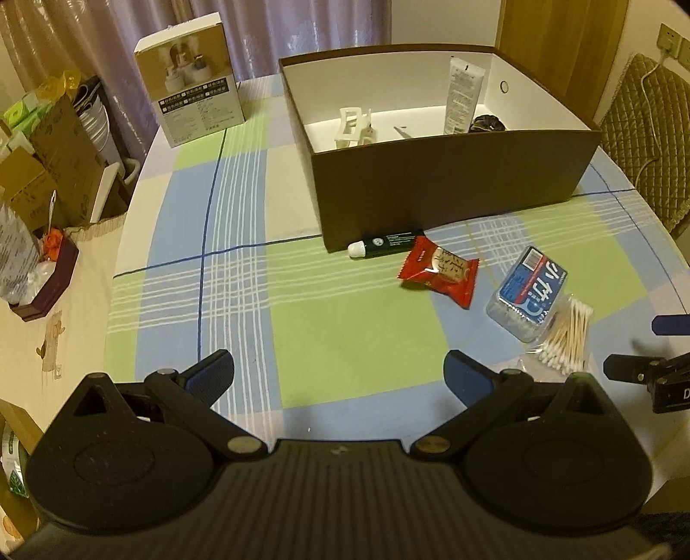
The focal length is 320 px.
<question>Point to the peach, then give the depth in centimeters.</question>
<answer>No peach visible</answer>
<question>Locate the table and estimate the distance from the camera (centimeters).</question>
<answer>[345, 328], 27.6 cm</answer>
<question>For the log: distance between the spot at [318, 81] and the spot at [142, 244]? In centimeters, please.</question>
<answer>31.8</answer>
